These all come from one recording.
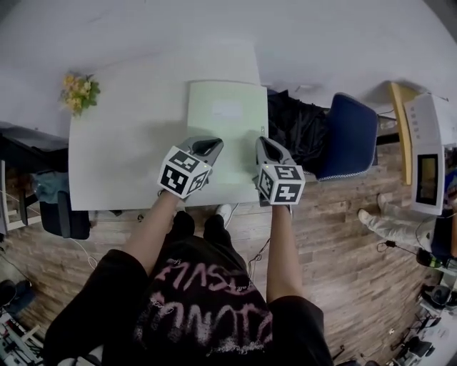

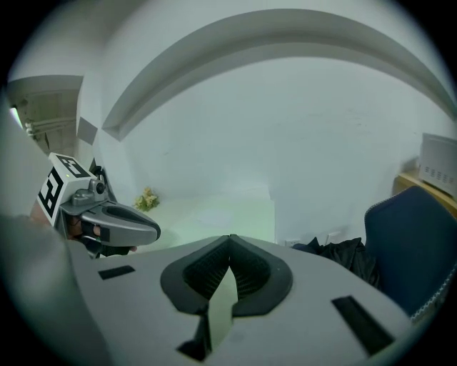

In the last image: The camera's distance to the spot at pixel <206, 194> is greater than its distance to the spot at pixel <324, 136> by 10 in.
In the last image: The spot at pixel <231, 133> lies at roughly 18 in from the camera.
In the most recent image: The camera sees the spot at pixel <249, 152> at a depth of 18 in.
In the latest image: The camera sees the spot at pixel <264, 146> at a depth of 17 in.
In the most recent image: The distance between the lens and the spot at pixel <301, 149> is 16 in.
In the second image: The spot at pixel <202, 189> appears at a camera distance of 23 in.
